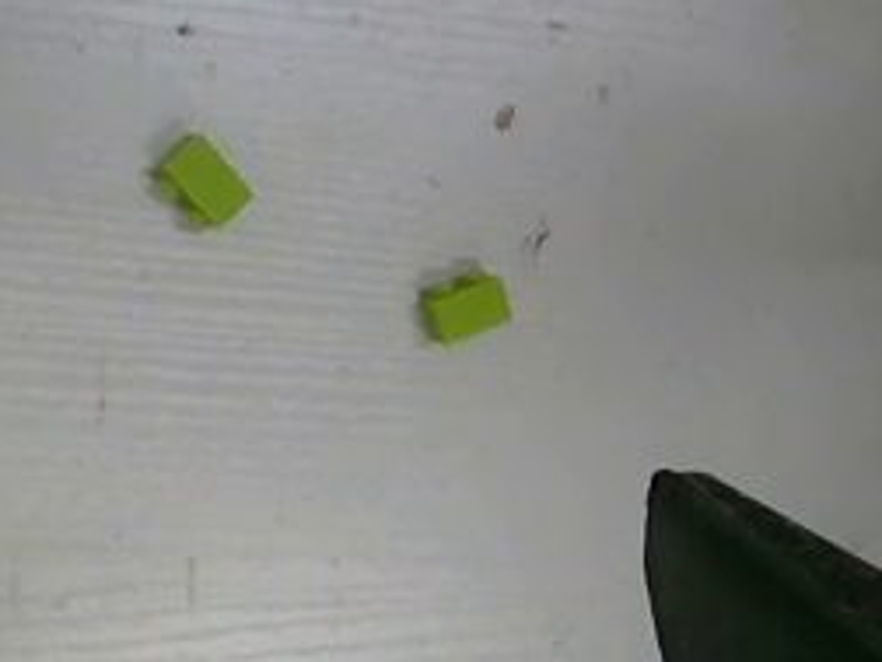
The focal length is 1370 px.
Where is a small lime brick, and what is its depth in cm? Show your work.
Pixel: (463, 306)
Edge pixels: (424, 323), (505, 291)
Span in the image = √((505 - 424)² + (323 - 291)²) = 87 px
Physical span ≈ 1.8 cm
Depth = focal length × physical span / span in the image = 1370 × 1.8 / 87 = 28.3 cm
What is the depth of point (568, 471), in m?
0.301
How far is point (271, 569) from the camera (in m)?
0.278
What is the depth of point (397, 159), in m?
0.276
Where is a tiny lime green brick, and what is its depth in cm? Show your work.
Pixel: (197, 176)
Edge pixels: (171, 150), (235, 215)
Span in the image = √((235 - 171)² + (215 - 150)²) = 91 px
Physical span ≈ 1.7 cm
Depth = focal length × physical span / span in the image = 1370 × 1.7 / 91 = 25.6 cm
